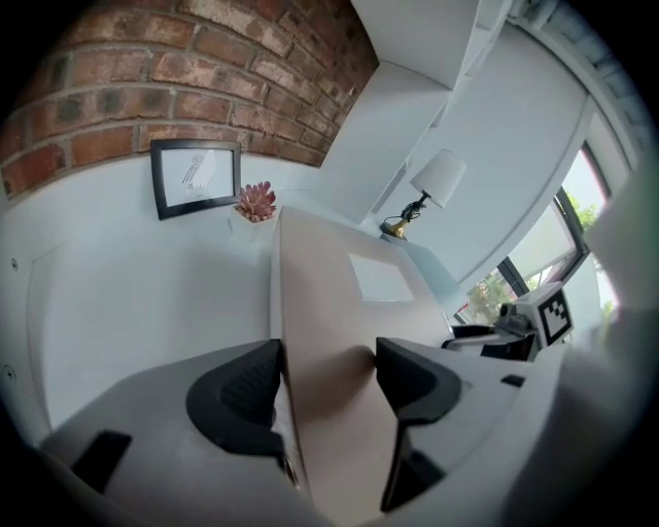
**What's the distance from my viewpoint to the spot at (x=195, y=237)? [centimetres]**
17.8 cm

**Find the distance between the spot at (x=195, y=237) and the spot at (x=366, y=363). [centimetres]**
25.5 cm

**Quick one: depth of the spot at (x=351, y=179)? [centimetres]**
45.7 cm

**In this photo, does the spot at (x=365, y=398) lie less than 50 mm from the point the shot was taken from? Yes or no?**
no

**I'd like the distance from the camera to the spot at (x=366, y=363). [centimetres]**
10.6 cm

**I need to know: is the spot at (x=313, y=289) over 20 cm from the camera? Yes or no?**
no

